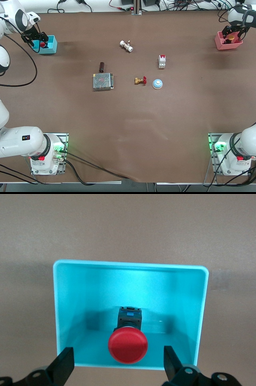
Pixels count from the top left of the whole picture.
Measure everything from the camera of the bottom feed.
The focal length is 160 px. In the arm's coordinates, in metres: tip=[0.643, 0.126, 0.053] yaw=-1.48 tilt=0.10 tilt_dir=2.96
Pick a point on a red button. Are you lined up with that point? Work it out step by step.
Red button: at (128, 346)
Spot straight below the gripper: (119, 350)
Offset right in the picture ≈ 0.010 m
Offset up in the picture ≈ 0.009 m
Picture right, in the arm's axes = (cos(yaw), sin(yaw)) = (cos(-1.48), sin(-1.48)) = (0.091, -0.996)
Picture up, in the arm's axes = (-sin(yaw), cos(yaw)) = (0.996, 0.091)
Move = offset right × picture right + offset up × picture up = 0.010 × (0.091, -0.996) + 0.009 × (0.996, 0.091) = (0.010, -0.009) m
New position = tip + move = (0.643, 0.126) + (0.010, -0.009) = (0.653, 0.117) m
Distance to move = √(0.010² + (-0.009)²) = 0.013 m
Lined up (within 0.02 m)? 0.013 < 0.02, so yes
